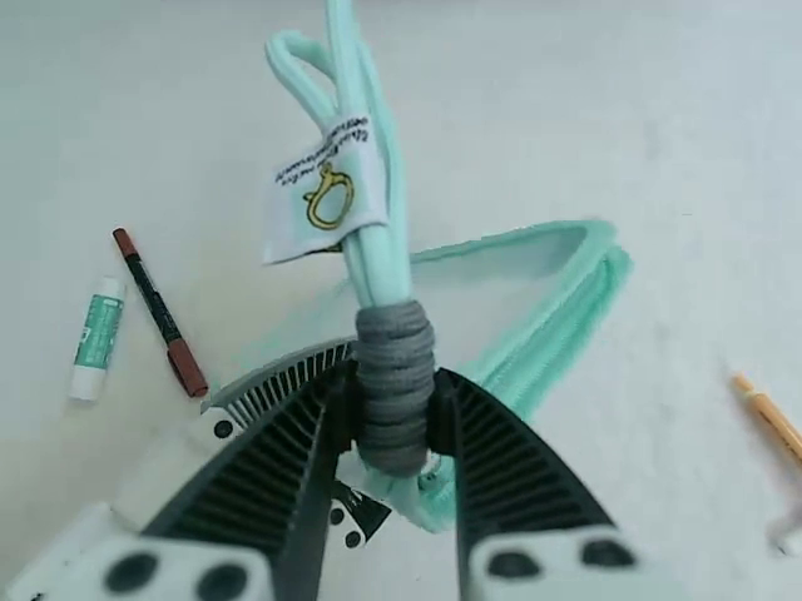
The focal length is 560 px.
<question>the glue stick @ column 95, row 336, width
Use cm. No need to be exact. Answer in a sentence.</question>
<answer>Edge to edge, the glue stick @ column 95, row 336 spans 2 centimeters.</answer>
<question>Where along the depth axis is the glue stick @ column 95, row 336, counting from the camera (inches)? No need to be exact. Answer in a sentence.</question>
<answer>Relative to the camera, the glue stick @ column 95, row 336 sits at a depth of 14 inches.</answer>
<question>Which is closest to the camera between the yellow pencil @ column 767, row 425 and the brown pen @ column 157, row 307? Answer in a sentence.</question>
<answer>Depth-wise, of the yellow pencil @ column 767, row 425 and the brown pen @ column 157, row 307, the nearer is the yellow pencil.</answer>
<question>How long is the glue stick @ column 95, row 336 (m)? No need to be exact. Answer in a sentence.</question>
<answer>Taking its longest dimension, the glue stick @ column 95, row 336 measures about 0.08 meters.</answer>
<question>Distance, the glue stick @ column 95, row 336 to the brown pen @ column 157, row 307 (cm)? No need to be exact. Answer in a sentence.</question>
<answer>A string stretched from the glue stick @ column 95, row 336 to the brown pen @ column 157, row 307 would measure 4 centimeters.</answer>
